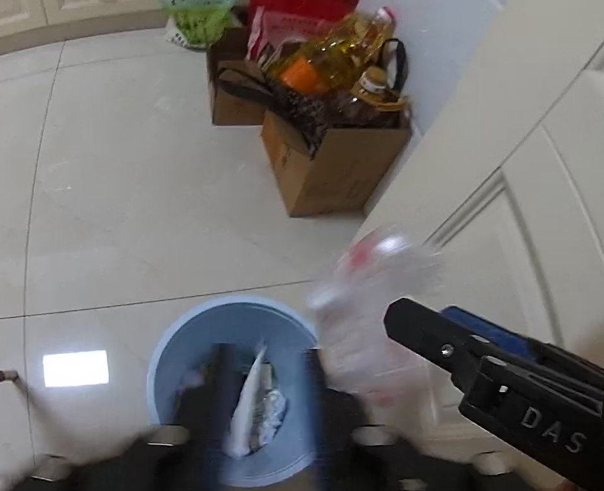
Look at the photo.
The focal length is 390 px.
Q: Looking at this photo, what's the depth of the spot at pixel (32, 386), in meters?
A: About 0.681 m.
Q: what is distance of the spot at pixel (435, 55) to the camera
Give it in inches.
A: About 24.2 in.
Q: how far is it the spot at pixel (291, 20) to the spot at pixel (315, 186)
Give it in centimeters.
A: About 38.0 cm.
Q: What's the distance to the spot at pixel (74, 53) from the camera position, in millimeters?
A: About 1073 mm.
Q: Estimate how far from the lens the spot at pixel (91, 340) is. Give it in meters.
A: About 0.757 m.
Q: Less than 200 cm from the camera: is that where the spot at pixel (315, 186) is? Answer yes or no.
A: Yes.
